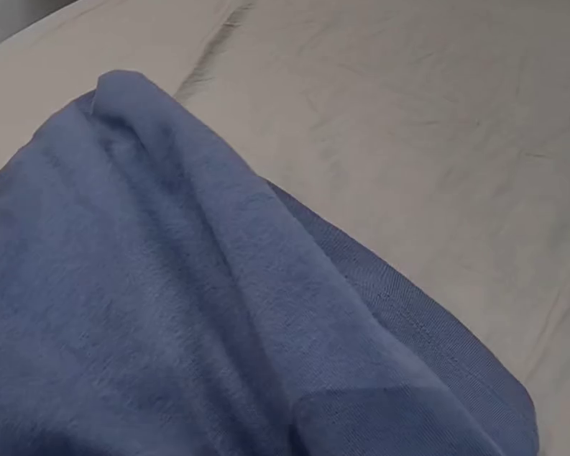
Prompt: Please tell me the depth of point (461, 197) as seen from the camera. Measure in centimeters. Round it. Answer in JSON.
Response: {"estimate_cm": 19}

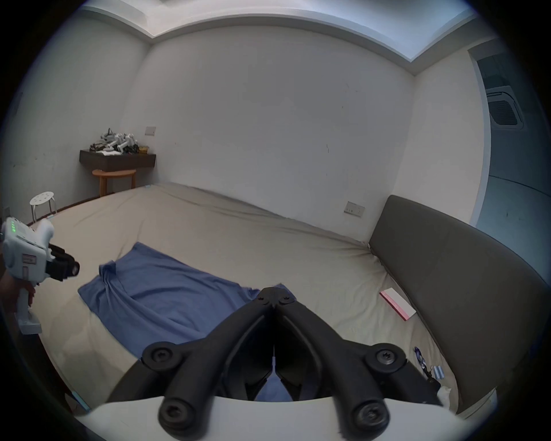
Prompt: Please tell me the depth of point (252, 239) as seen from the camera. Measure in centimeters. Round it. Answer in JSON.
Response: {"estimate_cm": 84}

